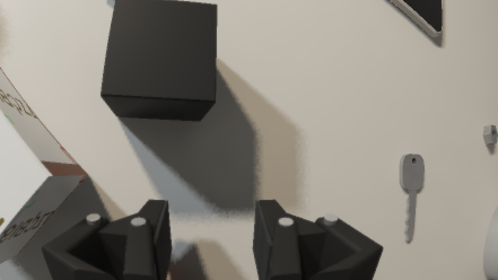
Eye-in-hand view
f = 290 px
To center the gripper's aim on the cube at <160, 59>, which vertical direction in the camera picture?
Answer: up
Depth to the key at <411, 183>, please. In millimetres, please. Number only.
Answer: 143
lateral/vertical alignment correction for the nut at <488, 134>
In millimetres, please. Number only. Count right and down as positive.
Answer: (233, -10)
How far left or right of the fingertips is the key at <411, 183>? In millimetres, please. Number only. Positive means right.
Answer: 119
